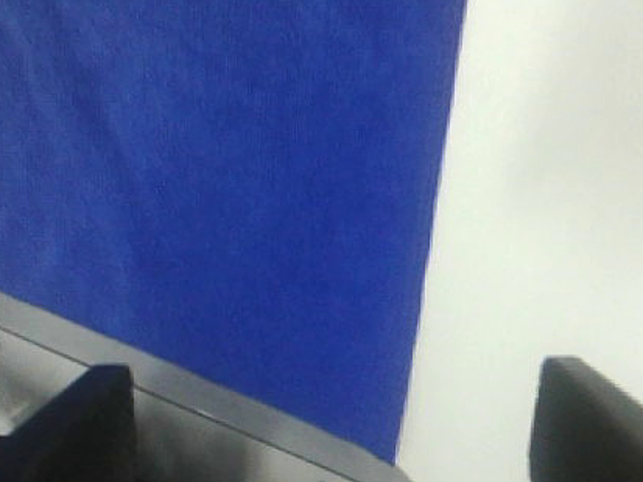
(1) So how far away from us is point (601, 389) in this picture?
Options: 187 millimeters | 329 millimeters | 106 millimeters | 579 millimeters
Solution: 106 millimeters
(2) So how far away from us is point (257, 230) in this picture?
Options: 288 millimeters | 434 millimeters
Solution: 288 millimeters
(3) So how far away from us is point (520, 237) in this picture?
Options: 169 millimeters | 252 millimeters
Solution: 252 millimeters
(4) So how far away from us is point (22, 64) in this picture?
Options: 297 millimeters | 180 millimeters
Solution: 297 millimeters
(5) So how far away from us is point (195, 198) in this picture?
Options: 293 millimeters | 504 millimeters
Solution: 293 millimeters
